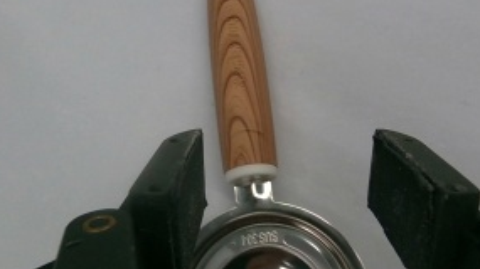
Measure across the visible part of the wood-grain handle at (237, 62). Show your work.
Actual span ~ 2.1 cm
Edges: (213, 65), (263, 60)
Apparent span = sqrt((263 - 213)**2 + (65 - 60)**2) = 50 px
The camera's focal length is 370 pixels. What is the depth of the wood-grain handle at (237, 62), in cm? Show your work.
Distance from the camera = focal length * actual span / apparent span = 370 * 2.1 / 50 = 15.5 cm
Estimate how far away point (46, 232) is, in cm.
15.3
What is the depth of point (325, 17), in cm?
18.0
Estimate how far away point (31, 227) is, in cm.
15.3
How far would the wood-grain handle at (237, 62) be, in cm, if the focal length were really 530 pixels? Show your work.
Distance from the camera = focal length * actual span / apparent span = 530 * 2.1 / 50 = 22.3 cm
